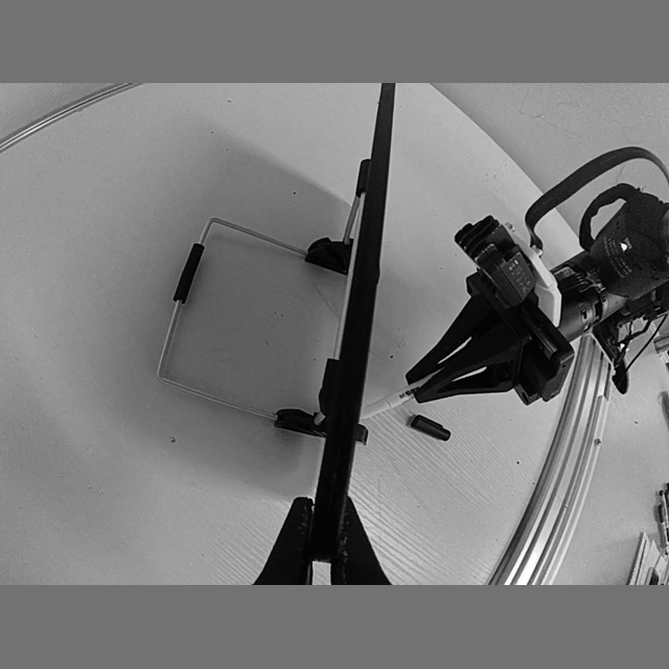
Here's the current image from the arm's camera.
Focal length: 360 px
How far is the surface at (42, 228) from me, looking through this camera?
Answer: 25.0 cm
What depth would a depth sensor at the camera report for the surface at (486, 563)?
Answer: 28.8 cm
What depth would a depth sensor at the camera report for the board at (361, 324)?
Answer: 7.5 cm
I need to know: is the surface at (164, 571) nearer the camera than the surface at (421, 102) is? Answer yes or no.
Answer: yes
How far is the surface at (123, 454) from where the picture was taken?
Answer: 22.1 cm
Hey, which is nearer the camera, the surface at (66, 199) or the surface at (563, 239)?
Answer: the surface at (66, 199)
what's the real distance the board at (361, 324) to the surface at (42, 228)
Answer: 33.5 cm
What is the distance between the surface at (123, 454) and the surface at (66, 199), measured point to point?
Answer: 24.6 cm
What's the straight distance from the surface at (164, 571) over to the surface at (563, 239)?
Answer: 78.5 cm
